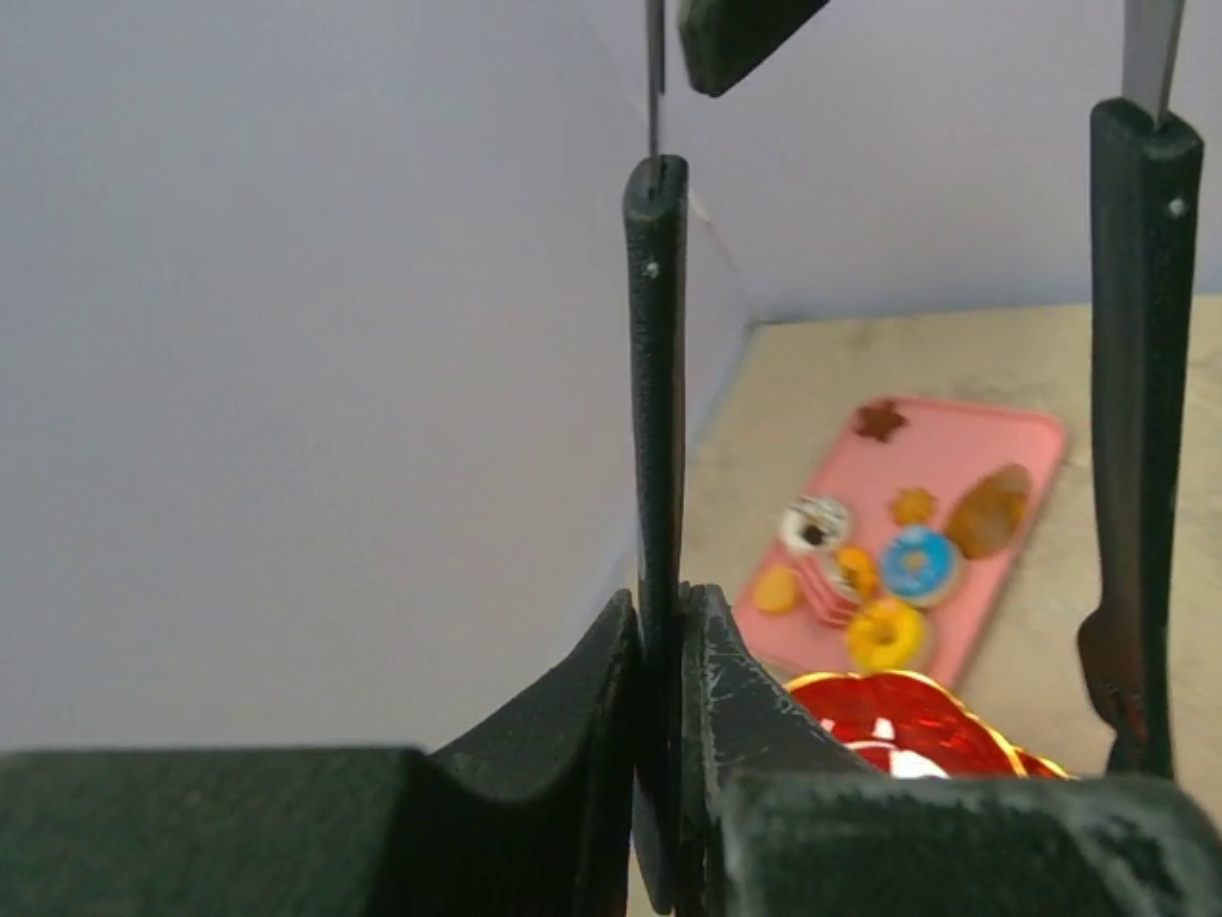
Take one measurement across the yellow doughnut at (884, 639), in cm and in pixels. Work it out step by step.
True size ≈ 6.7 cm
Edges: (845, 637), (929, 630)
Size in pixels = √((929 - 845)² + (637 - 630)²) = 84 px
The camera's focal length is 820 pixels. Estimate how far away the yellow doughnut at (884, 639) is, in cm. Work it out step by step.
Depth = focal length × true size / size in pixels = 820 × 6.7 / 84 = 65.4 cm
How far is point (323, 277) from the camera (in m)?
0.653
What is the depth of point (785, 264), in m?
1.007
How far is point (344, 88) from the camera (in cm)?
66.1
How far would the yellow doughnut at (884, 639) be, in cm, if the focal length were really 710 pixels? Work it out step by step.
Depth = focal length × true size / size in pixels = 710 × 6.7 / 84 = 56.6 cm
